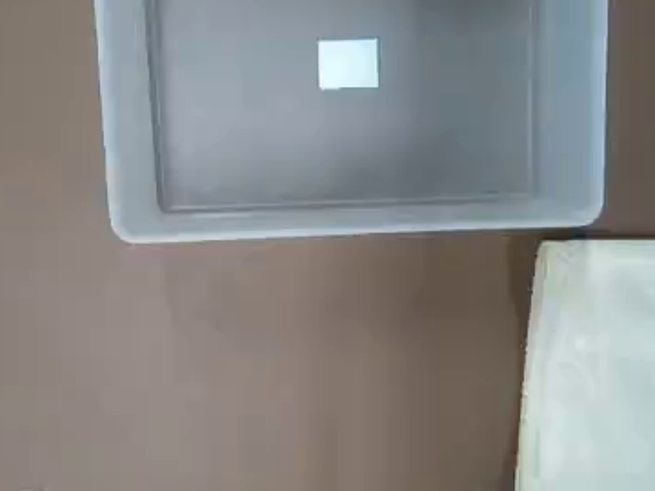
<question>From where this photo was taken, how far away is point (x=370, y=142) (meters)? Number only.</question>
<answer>0.564</answer>
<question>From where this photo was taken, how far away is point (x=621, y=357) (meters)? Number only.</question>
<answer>0.581</answer>
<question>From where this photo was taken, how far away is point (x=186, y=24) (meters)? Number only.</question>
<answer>0.549</answer>
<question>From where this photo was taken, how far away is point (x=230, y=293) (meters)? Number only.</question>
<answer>0.571</answer>
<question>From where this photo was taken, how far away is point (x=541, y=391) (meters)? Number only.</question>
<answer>0.582</answer>
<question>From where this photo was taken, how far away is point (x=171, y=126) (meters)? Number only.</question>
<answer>0.557</answer>
